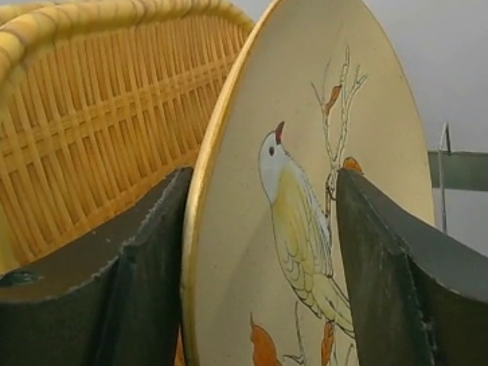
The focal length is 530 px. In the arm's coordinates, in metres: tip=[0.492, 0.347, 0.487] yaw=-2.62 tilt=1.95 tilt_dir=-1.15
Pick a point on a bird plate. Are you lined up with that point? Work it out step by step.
Bird plate: pixel (316, 101)
Going straight down, the gripper lands at: (263, 182)
Gap right in the image ≈ 0.019 m
Gap up in the image ≈ 0.033 m
Image right, in the arm's axes = (cos(yaw), sin(yaw)) = (cos(-2.62), sin(-2.62)) = (-0.867, -0.498)
Image up, in the arm's axes = (-sin(yaw), cos(yaw)) = (0.498, -0.867)
Move = gap right × image right + gap up × image up = 0.019 × (-0.867, -0.498) + 0.033 × (0.498, -0.867) = (0.000, -0.038) m
Goal = tip + move = (0.492, 0.347) + (0.000, -0.038) = (0.492, 0.309) m
Distance to move = √(0.000² + (-0.038)²) = 0.038 m
Lined up (within 0.02 m)? 0.038 ≥ 0.02, so no
